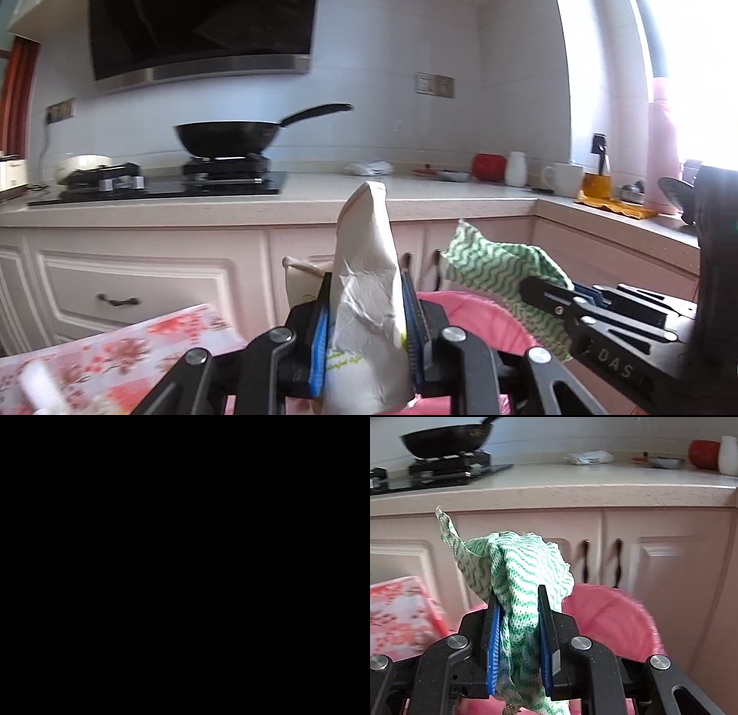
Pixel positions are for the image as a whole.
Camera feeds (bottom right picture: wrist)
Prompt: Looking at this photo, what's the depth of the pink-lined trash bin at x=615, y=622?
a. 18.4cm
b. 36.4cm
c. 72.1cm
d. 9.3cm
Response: b

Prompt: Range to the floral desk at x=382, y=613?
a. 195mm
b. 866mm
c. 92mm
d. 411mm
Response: d

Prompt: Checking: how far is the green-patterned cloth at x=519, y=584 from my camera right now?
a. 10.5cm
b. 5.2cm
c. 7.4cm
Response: a

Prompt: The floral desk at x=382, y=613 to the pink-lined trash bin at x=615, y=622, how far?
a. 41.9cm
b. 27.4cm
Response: a

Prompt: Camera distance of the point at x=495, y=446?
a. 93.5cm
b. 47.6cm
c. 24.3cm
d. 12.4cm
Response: a

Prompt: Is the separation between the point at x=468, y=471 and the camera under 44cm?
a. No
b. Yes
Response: a

